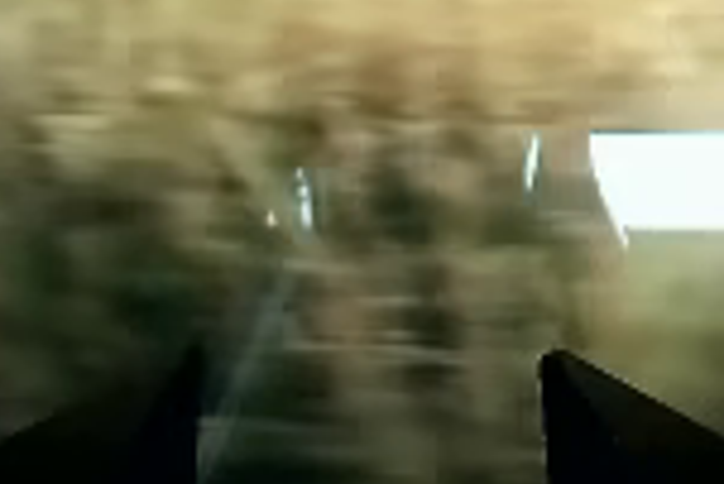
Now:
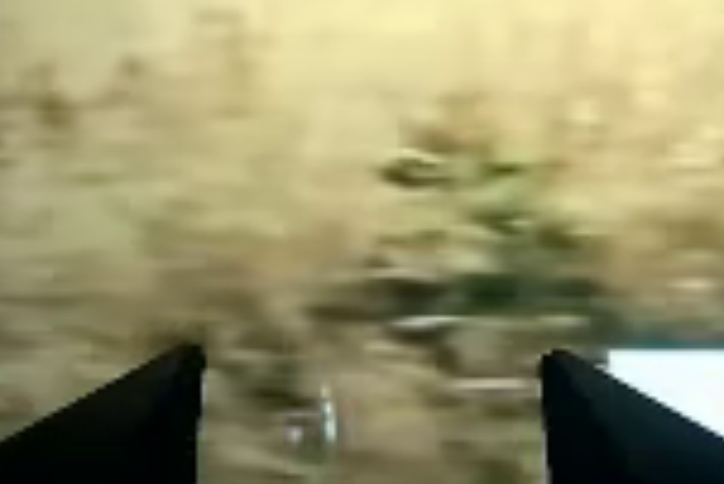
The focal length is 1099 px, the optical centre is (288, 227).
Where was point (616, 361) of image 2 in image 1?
[606, 135]
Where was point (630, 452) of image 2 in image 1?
on the gripper
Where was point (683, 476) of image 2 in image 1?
on the gripper
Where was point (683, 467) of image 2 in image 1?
on the gripper
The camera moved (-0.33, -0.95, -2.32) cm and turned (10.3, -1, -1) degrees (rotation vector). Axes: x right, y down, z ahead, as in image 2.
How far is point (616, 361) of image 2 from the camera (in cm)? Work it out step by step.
Same point in image 1: (606, 135)
Lens distortion: small
Without the rotation = (606, 135) rotated by (-10.3, 1, 1) degrees = (627, 339)
Disparity in y = 339 - 361 = -22 px
Pixels from centre = 339 - 227 = 112 px
Depth = (focal length * move down - pixels from centre * move ahead) / disparity = (1099 * (-0.95) - 112 * (-2.32)) / (-22) = (-1044.05 - (-259.84)) / (-22) = -784.21 / (-22) = 35.6 cm
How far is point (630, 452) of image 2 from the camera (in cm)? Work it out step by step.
Same point in image 1: it moves with the camera, so can't triangulate
Estimated depth: about 14.1 cm
